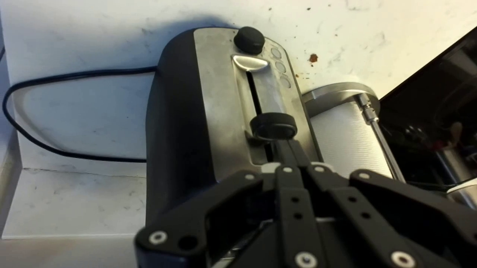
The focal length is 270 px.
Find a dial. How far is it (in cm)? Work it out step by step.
Position in the image: (249, 40)
Edge pixels: (235, 35), (263, 45)
Size in the image = sqrt((263 - 235)**2 + (45 - 35)**2) = 30 px
Physical size ~ 2.8 cm
Distance = focal length * physical size / size in the image = 270 * 2.8 / 30 = 25.2 cm
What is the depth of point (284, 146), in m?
0.156
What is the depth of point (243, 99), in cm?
22.7
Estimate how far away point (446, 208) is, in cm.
9.9
